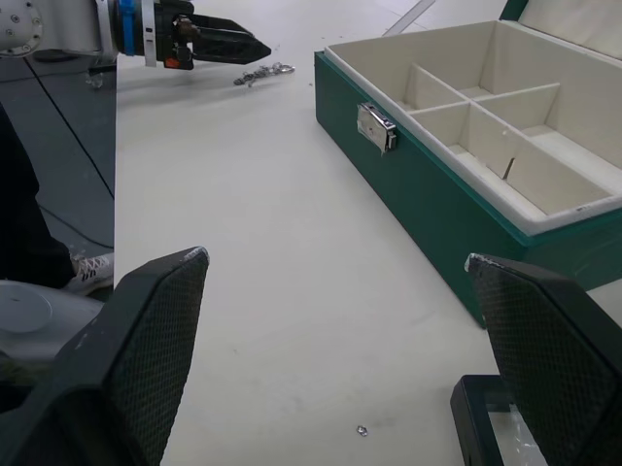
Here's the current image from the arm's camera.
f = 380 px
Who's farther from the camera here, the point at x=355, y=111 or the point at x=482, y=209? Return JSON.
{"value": "point at x=355, y=111"}
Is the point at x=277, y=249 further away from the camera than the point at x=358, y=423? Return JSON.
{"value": true}
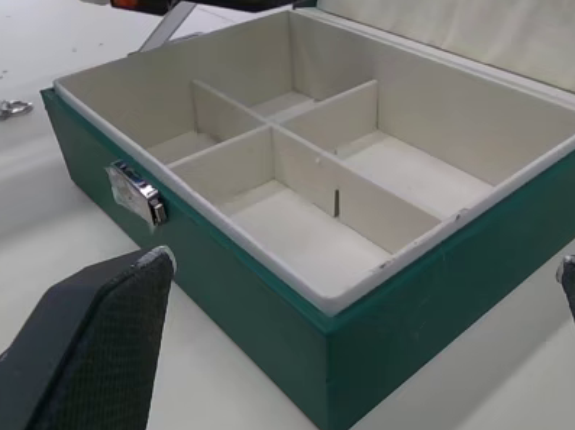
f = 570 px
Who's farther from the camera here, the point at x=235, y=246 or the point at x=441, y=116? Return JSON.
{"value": "point at x=441, y=116"}
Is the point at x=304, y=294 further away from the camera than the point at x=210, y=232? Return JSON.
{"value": false}
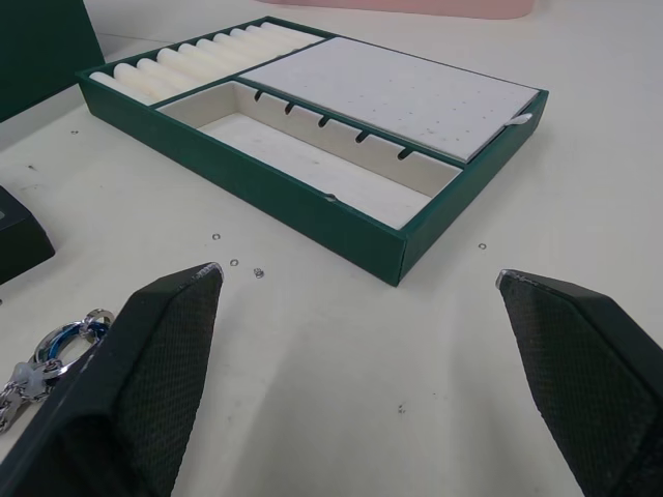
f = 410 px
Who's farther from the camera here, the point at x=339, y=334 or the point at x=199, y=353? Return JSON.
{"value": "point at x=339, y=334"}
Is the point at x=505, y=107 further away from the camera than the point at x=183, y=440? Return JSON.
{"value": true}
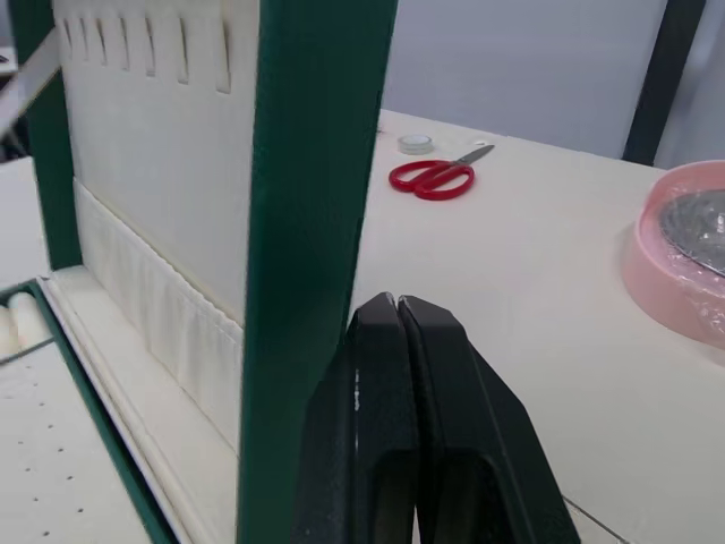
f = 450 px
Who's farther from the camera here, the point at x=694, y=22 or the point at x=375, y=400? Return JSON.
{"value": "point at x=694, y=22"}
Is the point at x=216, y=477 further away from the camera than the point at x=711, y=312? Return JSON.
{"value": false}
